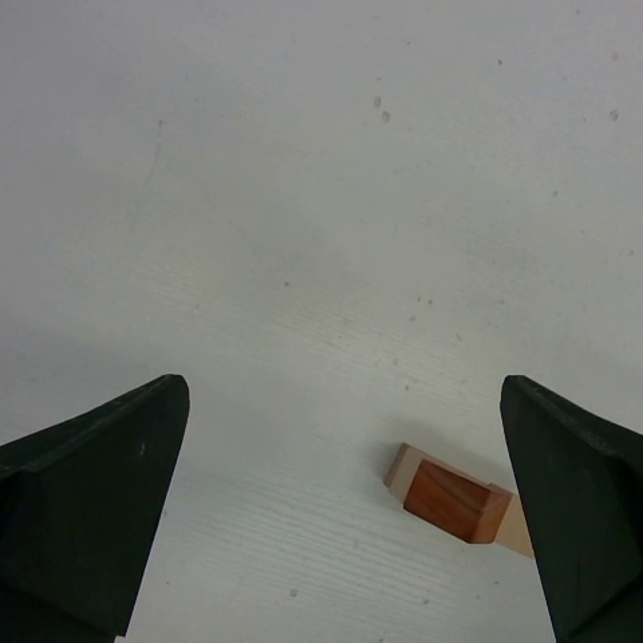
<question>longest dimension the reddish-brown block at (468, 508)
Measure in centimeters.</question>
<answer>5.5 cm</answer>
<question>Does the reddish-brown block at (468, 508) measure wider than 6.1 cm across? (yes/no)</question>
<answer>no</answer>
